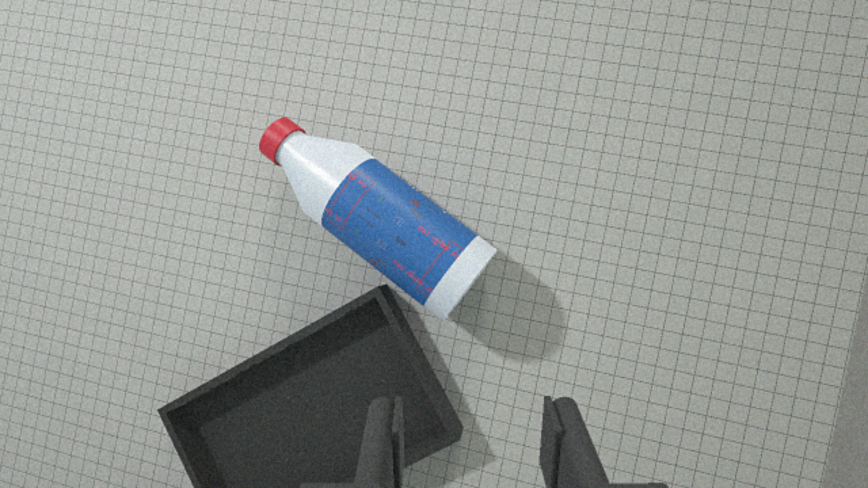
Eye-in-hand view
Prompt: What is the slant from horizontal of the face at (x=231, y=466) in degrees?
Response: 0

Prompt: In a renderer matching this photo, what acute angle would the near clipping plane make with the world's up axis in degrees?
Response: 81

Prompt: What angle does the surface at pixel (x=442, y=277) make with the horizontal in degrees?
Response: 6

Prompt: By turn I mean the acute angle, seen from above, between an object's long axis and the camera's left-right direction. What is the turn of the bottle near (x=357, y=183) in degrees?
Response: 37

